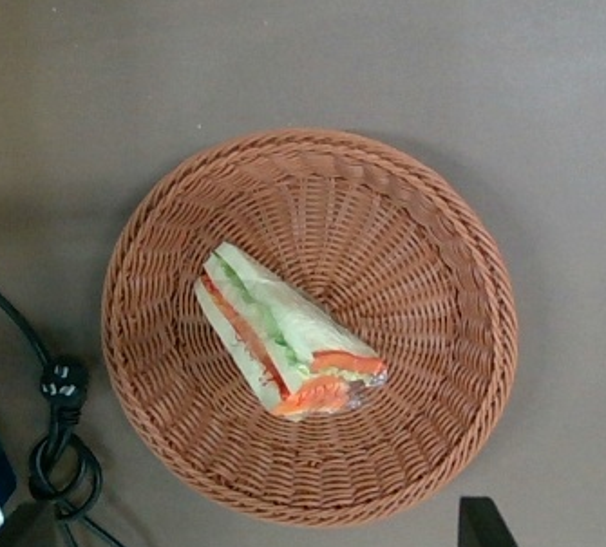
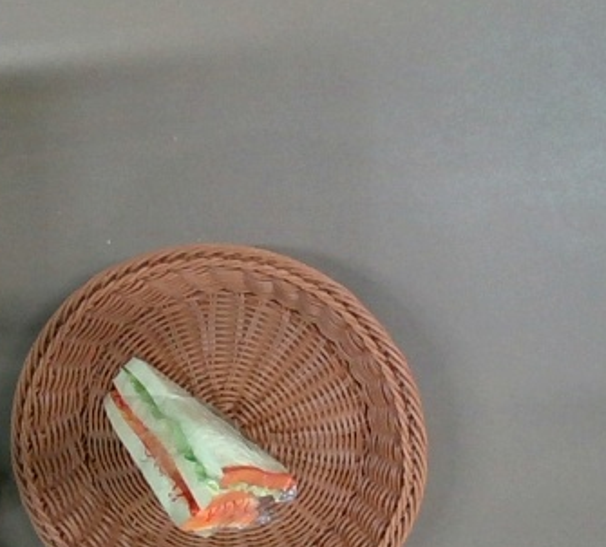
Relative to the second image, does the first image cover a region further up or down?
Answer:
down
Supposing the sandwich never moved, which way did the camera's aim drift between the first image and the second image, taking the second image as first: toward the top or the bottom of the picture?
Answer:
the bottom
